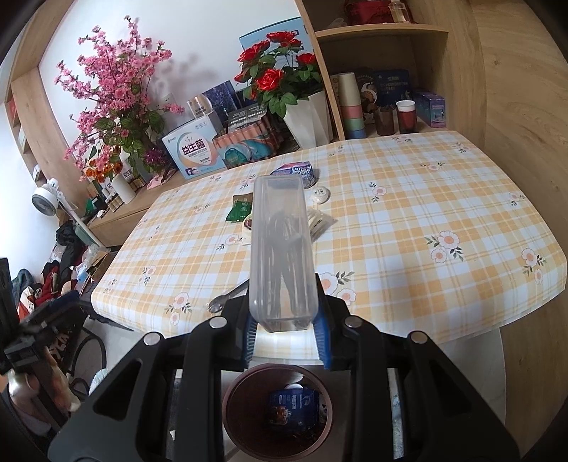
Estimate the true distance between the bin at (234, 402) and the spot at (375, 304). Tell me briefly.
The bin at (234, 402) and the spot at (375, 304) are 44.1 cm apart.
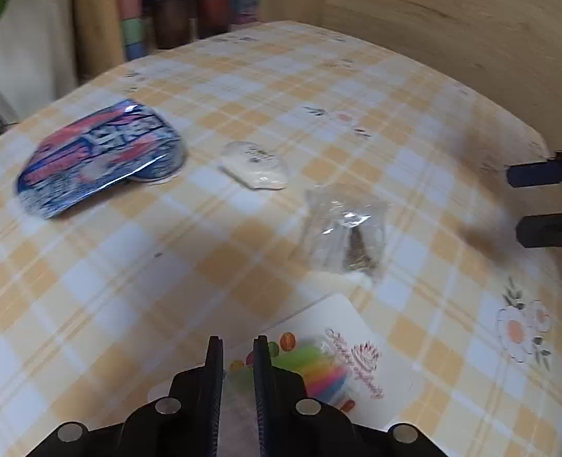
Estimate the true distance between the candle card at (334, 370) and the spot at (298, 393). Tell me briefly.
The candle card at (334, 370) and the spot at (298, 393) are 6.4 cm apart.
